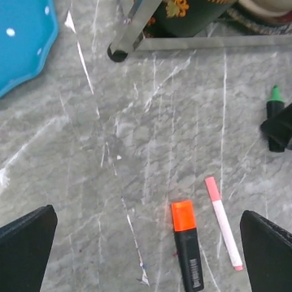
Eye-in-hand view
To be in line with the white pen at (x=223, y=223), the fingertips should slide 8.3 cm right.
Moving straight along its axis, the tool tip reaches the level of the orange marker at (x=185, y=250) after 8.8 cm.
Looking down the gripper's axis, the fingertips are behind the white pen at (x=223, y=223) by 13.1 cm.
